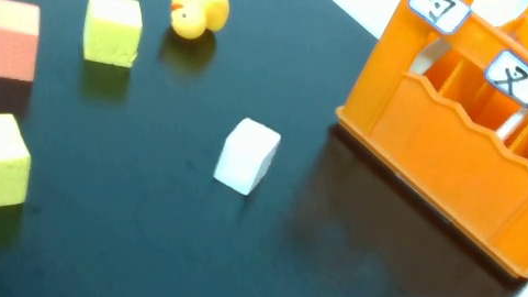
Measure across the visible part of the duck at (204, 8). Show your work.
Actual span ≈ 4.9 cm
Endpoints: (171, 8), (228, 8)
Span in pixels = 228 − 171 = 57 px
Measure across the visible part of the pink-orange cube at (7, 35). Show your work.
Actual span ≈ 4.8 cm
Endpoints: (2, 77), (12, 1)
Span in pixels = √((12 − 2)² + (77 − 1)²) = 77 px
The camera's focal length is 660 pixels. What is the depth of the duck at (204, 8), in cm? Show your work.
Depth = focal length × actual span / span in pixels = 660 × 4.9 / 57 = 56.7 cm
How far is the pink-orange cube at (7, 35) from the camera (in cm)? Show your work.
Depth = focal length × actual span / span in pixels = 660 × 4.8 / 77 = 41.1 cm
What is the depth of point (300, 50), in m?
0.60
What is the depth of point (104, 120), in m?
0.45
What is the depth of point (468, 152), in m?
0.48
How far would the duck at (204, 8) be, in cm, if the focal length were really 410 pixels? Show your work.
Depth = focal length × actual span / span in pixels = 410 × 4.9 / 57 = 35.2 cm
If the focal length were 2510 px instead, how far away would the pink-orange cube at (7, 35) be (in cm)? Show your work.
Depth = focal length × actual span / span in pixels = 2510 × 4.8 / 77 = 156.5 cm
